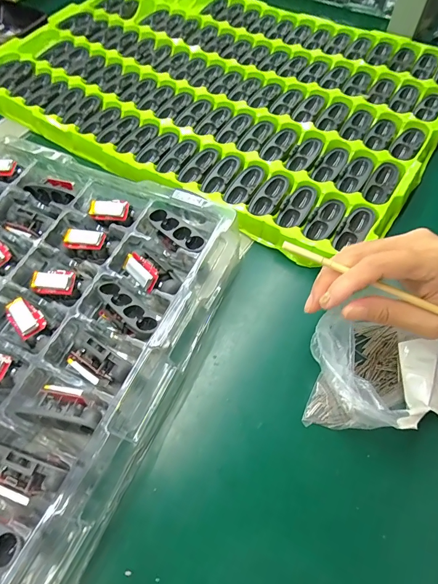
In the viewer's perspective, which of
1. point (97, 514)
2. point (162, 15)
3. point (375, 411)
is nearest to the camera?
point (97, 514)

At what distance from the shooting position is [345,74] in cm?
48.9

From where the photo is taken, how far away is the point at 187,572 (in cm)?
24.4

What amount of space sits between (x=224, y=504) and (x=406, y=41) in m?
0.615

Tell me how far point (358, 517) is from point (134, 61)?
598mm

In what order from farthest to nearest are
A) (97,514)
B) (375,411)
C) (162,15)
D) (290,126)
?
1. (162,15)
2. (290,126)
3. (375,411)
4. (97,514)

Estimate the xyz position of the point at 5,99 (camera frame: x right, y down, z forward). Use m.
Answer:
(-0.279, -0.252, 0.467)

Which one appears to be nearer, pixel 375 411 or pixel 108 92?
pixel 375 411

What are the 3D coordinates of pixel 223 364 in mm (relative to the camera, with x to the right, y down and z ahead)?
(4, 64, 312)

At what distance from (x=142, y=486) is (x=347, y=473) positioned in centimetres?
15.6

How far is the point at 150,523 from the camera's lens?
10.10 inches

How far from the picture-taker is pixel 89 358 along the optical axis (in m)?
0.267

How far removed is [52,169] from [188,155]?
149mm

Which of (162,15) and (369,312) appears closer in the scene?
(369,312)

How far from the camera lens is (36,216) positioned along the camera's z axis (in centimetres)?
33.4

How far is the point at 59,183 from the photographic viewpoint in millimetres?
360

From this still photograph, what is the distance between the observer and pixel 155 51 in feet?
1.769

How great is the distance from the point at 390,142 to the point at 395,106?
75mm

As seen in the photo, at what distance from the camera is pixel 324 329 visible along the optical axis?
0.285m

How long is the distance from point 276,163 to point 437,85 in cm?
25.3

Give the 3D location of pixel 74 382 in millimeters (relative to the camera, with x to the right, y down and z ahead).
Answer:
(-109, 69, 266)

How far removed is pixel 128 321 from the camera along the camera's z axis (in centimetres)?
27.2
